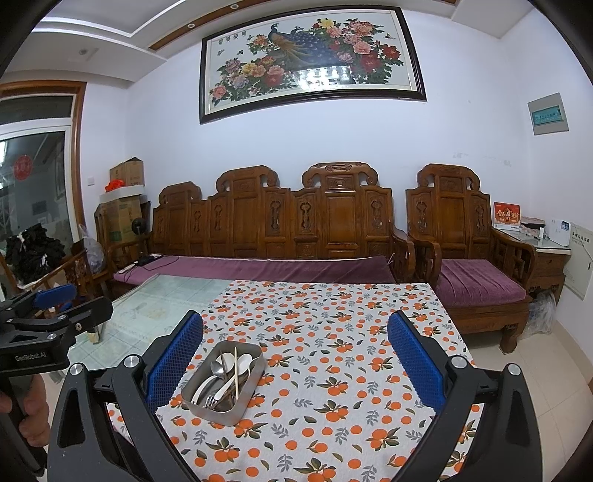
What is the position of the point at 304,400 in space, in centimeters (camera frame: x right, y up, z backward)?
(1.9, -30.6, -39.2)

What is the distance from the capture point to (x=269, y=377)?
46.5 centimetres

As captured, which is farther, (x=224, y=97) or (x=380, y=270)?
(x=224, y=97)

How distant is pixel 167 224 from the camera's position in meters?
1.88

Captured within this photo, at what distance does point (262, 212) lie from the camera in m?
1.64

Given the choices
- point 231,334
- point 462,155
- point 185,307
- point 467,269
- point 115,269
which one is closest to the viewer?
point 231,334

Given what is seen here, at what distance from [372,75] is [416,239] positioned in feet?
3.98

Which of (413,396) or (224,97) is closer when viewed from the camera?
(413,396)

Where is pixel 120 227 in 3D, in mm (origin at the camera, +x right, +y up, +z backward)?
(-1594, 206, -1634)

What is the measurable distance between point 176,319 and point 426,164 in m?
1.69

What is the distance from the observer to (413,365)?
0.08m

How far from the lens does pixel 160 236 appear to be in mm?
1908

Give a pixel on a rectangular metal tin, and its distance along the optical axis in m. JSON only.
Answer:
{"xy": [217, 417], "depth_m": 0.321}

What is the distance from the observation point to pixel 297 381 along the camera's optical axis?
0.45 meters

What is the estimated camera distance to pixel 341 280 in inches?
46.01

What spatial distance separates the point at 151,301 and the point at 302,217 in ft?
3.60

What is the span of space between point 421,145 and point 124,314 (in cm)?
195.5

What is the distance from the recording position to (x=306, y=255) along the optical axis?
5.131 feet
